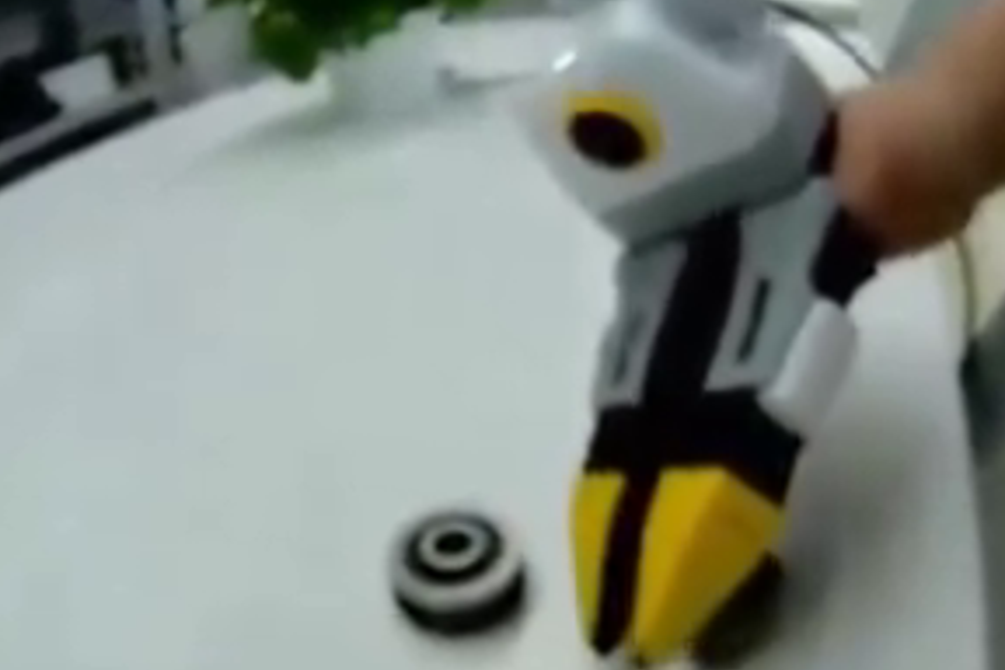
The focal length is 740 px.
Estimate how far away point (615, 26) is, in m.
0.18
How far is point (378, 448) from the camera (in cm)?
29.8
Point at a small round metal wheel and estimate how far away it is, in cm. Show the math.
Location: (455, 563)
Edge pixels: (392, 574), (525, 574)
Span in the image = 525 - 392 = 133 px
Physical span ≈ 4.0 cm
Depth = focal length · physical span / span in the image = 740 · 4.0 / 133 = 22.3 cm
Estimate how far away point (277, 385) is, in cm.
34.3
